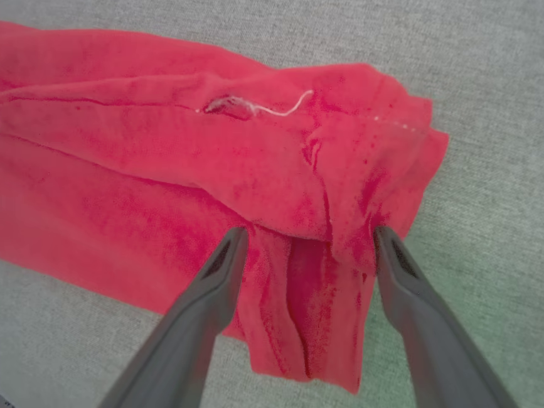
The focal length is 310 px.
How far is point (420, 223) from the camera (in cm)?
12.1
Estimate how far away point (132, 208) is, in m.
0.146
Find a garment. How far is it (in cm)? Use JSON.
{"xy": [139, 142], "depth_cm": 14.1}
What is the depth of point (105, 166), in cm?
14.8
